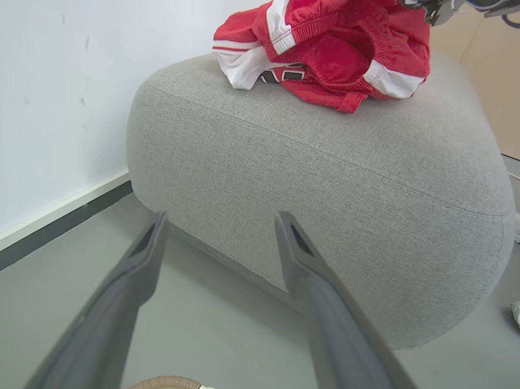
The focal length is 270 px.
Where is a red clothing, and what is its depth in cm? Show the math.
Location: (324, 50)
Edge pixels: (215, 56), (429, 56)
Apparent size = 429 - 215 = 214 px
Real size: about 27.4 cm
Depth = focal length * real size / apparent size = 270 * 27.4 / 214 = 34.6 cm
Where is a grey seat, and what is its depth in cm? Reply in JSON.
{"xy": [335, 182], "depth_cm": 30.0}
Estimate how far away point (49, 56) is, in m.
0.406
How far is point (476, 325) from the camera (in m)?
0.517
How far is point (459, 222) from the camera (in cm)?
26.1
